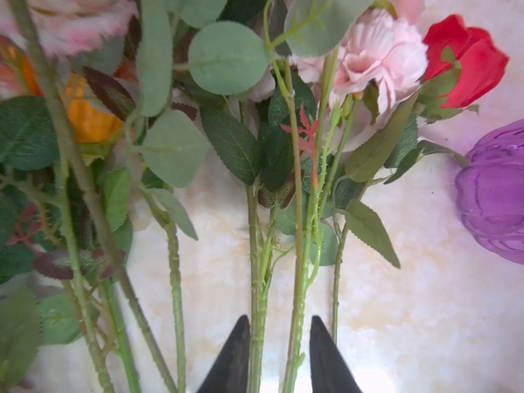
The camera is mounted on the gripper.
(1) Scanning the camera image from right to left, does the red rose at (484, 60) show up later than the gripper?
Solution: No
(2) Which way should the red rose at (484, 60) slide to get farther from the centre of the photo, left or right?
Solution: Right
